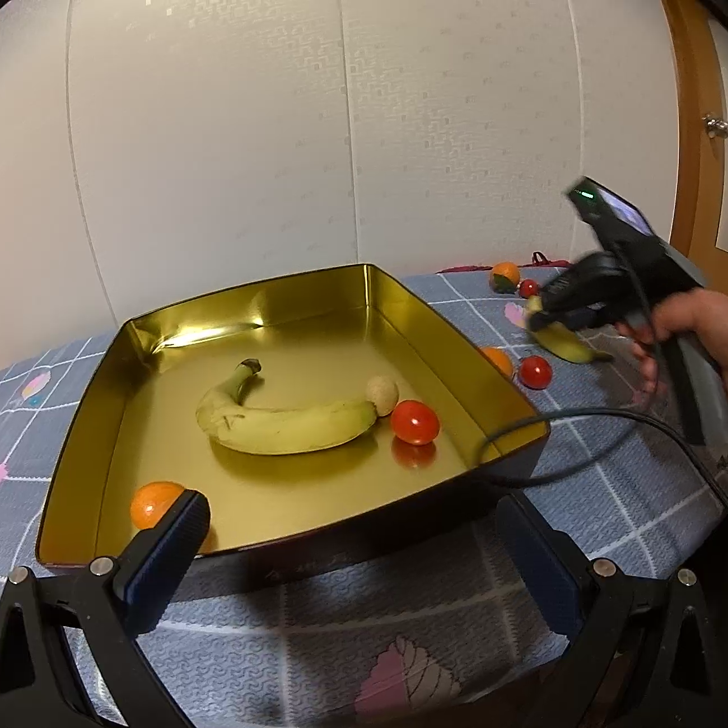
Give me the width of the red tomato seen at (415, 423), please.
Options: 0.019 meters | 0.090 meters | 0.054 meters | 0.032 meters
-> 0.032 meters
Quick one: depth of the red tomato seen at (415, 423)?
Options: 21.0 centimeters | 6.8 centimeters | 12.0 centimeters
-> 21.0 centimeters
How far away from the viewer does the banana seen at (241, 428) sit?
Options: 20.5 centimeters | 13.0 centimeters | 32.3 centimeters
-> 20.5 centimeters
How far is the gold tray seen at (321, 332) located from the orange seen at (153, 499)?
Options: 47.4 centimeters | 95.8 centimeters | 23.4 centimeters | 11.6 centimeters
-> 23.4 centimeters
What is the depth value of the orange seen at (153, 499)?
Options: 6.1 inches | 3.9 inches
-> 6.1 inches
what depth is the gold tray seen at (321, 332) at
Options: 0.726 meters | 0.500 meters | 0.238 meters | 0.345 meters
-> 0.345 meters
